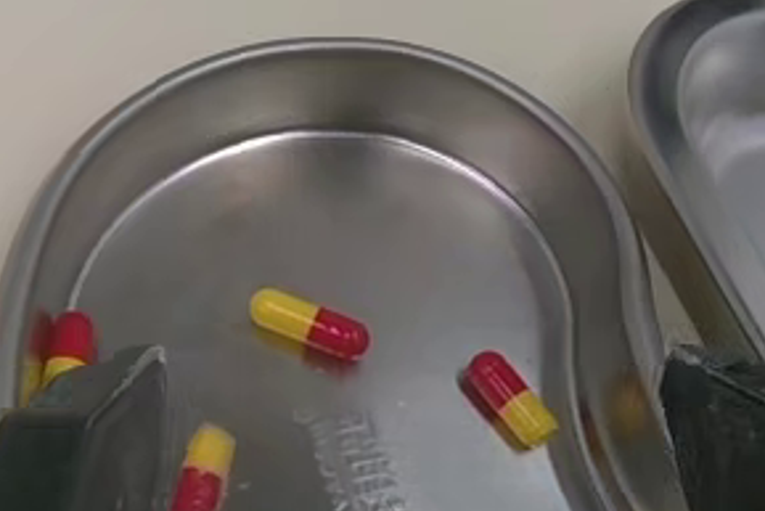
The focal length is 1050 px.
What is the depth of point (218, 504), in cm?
17.1
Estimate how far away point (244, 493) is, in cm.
17.4
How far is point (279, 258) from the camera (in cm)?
20.1
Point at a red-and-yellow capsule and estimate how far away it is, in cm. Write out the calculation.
Position in the image: (493, 379)
Edges: (472, 358), (546, 437)
Span in pixels = sqrt((546 - 472)^2 + (437 - 358)^2) = 108 px
Physical span ≈ 1.9 cm
Depth = focal length * physical span / span in pixels = 1050 * 1.9 / 108 = 18.5 cm
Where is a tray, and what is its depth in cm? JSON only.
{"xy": [382, 181], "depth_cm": 21.3}
